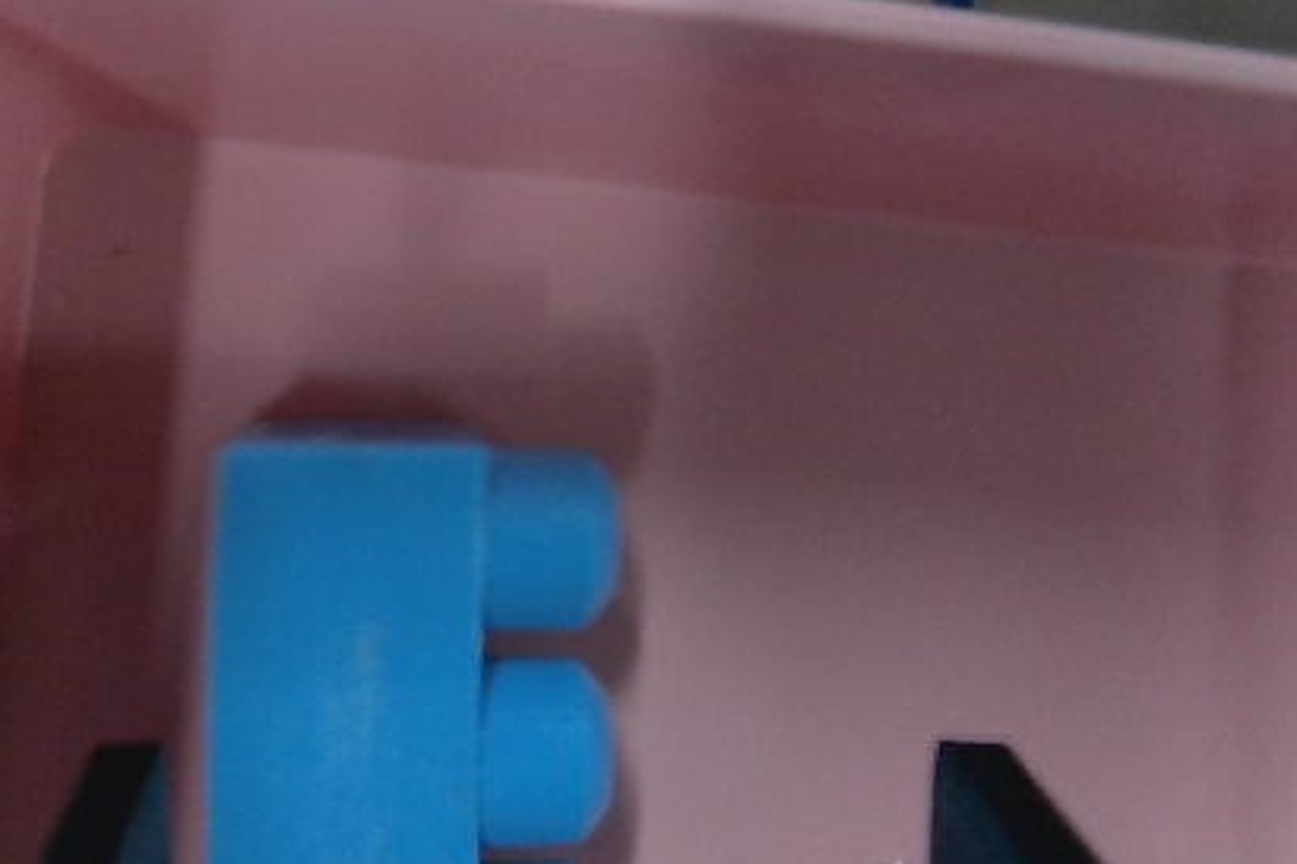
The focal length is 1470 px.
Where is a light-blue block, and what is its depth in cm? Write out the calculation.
Location: (384, 754)
Endpoints: (210, 721), (608, 721)
Apparent size = 608 − 210 = 398 px
True size ≈ 5.8 cm
Distance from the camera = focal length × true size / apparent size = 1470 × 5.8 / 398 = 21.4 cm
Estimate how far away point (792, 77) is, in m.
0.168
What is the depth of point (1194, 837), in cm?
25.7
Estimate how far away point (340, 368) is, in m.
0.241
